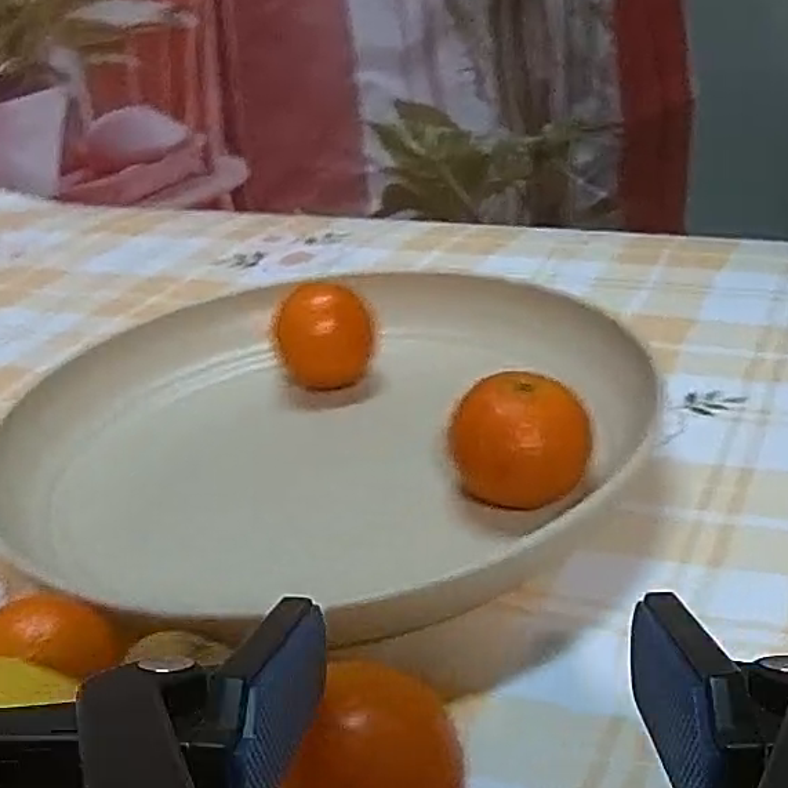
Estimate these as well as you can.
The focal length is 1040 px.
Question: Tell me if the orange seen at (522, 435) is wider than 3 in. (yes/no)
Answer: No.

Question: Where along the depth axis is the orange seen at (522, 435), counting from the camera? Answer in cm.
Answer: 25 cm.

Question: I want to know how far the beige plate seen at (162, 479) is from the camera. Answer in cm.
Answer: 29 cm.

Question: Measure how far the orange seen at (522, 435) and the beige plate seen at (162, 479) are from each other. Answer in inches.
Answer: 4 in.

